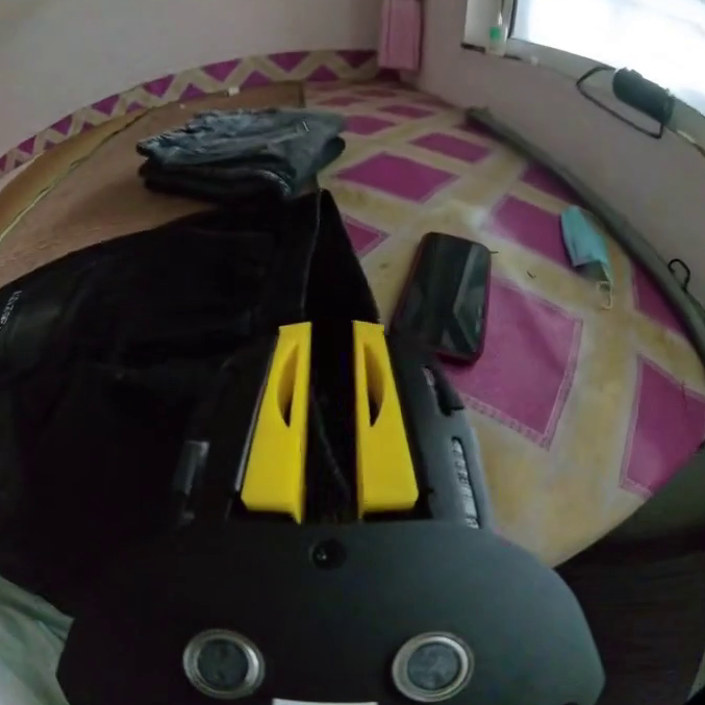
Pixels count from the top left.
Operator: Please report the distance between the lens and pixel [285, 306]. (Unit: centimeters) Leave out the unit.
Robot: 30.0
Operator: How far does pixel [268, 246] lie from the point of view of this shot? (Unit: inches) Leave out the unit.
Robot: 14.0
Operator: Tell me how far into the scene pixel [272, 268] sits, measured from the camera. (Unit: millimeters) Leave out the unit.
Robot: 334
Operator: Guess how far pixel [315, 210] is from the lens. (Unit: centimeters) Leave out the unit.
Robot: 36.6
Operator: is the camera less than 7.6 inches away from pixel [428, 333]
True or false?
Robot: false
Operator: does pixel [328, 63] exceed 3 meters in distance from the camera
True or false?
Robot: false
